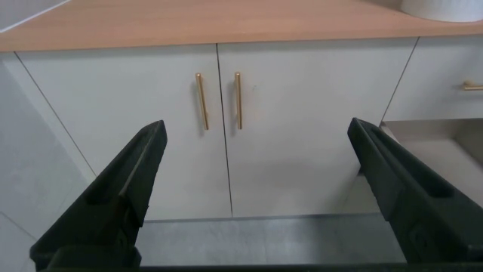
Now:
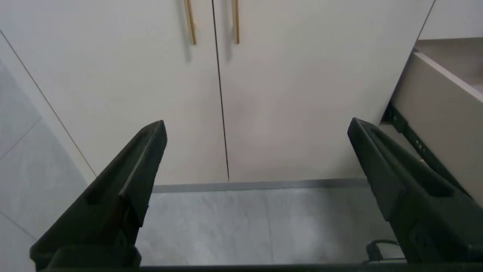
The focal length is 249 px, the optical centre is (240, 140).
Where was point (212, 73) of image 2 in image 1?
[220, 143]
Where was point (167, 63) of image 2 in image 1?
[184, 137]
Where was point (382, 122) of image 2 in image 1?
[360, 174]
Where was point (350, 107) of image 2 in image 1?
[332, 164]
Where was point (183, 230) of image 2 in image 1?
[193, 257]
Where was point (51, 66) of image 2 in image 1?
[92, 140]
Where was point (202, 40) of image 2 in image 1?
[213, 123]
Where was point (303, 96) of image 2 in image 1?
[294, 157]
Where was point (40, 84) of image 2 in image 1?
[82, 152]
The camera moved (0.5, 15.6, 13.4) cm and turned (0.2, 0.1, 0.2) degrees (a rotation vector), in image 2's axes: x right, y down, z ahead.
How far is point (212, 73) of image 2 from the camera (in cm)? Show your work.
Match in image 1: (220, 143)
Lens distortion: small
Without the rotation = (220, 143) rotated by (-0.2, -0.1, -0.2) degrees = (220, 144)
Disparity in y = 144 - 73 = 71 px
Pixels from centre = 144 - 140 = 4 px
Depth = (focal length * move down - pixels from centre * move ahead) / disparity = (249 * 15.6 - 4 * 13.4) / 71 = (3884.4 - 53.6) / 71 = 3830.8 / 71 = 54.0 cm
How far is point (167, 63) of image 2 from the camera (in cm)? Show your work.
Match in image 1: (184, 137)
Lens distortion: small
Without the rotation = (184, 137) rotated by (-0.2, -0.1, -0.2) degrees = (184, 138)
Disparity in y = 138 - 63 = 75 px
Pixels from centre = 138 - 140 = -2 px
Depth = (focal length * move down - pixels from centre * move ahead) / disparity = (249 * 15.6 - (-2) * 13.4) / 75 = (3884.4 - (-26.8)) / 75 = 3911.2 / 75 = 52.1 cm
